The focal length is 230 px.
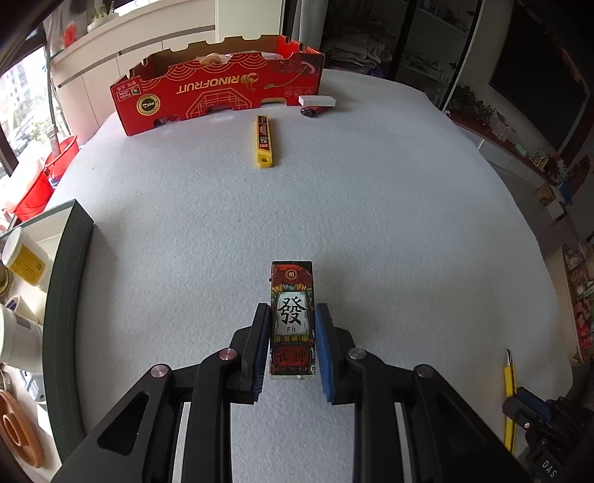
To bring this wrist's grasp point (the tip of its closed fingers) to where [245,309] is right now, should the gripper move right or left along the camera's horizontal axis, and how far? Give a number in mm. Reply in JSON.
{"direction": "left", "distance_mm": 29}

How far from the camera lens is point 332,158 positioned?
22.5 cm

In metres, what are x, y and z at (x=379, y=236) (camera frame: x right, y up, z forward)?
(0.073, 0.014, 0.180)

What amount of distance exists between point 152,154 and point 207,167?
0.284 feet

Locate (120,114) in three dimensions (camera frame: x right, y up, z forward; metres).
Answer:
(-0.232, 0.189, 0.200)

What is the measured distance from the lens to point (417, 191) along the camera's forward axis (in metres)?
0.216

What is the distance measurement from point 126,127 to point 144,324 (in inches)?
10.96

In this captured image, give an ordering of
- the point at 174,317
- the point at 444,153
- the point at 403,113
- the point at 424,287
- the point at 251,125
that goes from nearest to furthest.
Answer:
the point at 174,317
the point at 424,287
the point at 251,125
the point at 444,153
the point at 403,113

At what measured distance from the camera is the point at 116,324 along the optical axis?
12.3 cm

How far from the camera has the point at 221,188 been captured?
0.625 feet

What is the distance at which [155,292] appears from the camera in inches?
5.49

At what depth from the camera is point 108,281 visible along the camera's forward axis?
13.7cm

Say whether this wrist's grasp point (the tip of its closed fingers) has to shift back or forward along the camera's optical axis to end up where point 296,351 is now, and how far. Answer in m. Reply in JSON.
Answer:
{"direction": "back", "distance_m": 0.021}

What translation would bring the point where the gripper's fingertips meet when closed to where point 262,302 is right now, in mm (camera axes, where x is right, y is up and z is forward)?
(-18, 4, 14)

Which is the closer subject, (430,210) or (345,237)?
(345,237)

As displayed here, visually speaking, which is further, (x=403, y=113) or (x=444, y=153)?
(x=403, y=113)

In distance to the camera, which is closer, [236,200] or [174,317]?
[174,317]

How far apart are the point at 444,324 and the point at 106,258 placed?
28.2 centimetres

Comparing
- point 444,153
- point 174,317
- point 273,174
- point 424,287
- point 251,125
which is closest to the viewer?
point 174,317

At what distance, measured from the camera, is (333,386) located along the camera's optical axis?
0.068 metres

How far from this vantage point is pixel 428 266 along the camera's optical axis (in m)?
0.170

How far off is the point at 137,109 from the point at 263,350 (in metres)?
0.325

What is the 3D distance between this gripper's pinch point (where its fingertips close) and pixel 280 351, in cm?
2.7

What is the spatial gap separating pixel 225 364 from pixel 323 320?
4.9 cm

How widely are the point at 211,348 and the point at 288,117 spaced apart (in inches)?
11.03

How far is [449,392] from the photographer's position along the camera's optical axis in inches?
2.03

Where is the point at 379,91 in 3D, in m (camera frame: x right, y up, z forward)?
(0.188, 0.347, 0.373)
